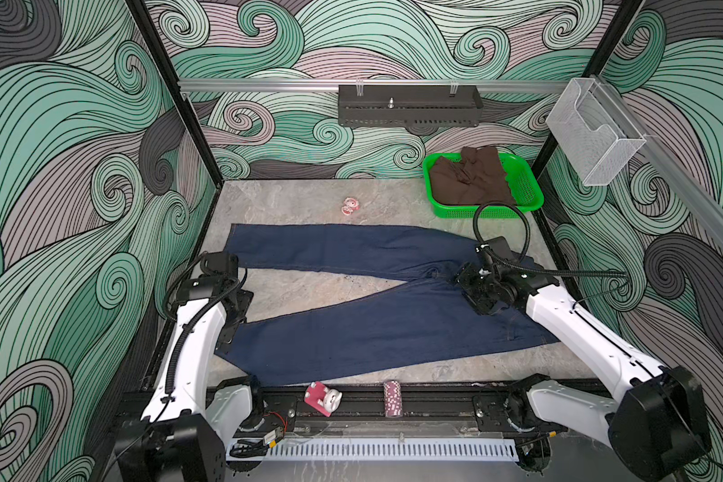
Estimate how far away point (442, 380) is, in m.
0.805
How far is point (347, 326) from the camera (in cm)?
89.8
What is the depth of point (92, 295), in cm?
69.8
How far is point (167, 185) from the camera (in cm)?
96.8
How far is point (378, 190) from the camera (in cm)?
122.8
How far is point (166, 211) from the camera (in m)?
0.965
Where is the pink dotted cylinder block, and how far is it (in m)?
(393, 393), 0.747 m
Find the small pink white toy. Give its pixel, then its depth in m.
(351, 204), 1.131 m
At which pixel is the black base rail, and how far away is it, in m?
(283, 406), 0.750 m
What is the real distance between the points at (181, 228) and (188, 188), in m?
0.139
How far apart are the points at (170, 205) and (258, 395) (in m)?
0.616
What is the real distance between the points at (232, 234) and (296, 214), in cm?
21.6
